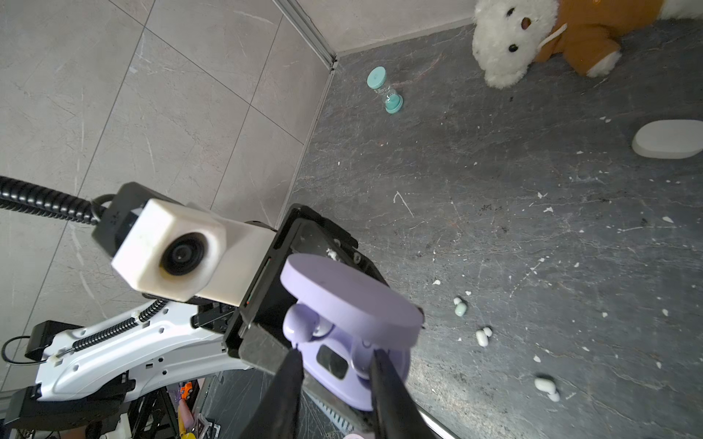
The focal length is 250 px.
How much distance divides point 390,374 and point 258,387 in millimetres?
708

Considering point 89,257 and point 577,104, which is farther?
point 89,257

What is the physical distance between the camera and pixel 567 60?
1.394 feet

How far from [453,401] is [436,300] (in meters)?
0.14

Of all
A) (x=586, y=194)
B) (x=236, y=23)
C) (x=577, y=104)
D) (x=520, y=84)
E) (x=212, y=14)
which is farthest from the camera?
(x=236, y=23)

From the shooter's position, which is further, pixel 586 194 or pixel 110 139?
pixel 110 139

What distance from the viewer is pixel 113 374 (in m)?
0.28

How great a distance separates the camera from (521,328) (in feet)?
1.24

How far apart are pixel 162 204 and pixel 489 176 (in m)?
0.48

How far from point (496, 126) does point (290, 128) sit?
58.2cm

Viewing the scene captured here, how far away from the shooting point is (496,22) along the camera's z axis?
0.42 meters

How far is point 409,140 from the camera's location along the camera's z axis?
22.25 inches

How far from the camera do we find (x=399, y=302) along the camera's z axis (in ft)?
0.34

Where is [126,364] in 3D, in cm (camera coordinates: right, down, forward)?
(-27.0, 16.3, 27.7)

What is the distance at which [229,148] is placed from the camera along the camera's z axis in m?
0.67

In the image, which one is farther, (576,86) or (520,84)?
(520,84)

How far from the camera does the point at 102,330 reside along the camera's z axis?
276 millimetres

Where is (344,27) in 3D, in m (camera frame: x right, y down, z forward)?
(-0.023, -0.527, 0.723)

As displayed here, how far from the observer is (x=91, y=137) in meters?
0.46

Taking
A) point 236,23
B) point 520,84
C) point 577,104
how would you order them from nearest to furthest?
point 577,104 < point 520,84 < point 236,23

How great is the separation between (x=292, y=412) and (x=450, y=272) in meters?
0.43

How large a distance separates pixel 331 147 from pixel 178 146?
38.6cm

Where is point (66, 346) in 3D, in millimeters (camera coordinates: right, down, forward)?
(-340, 142, 271)
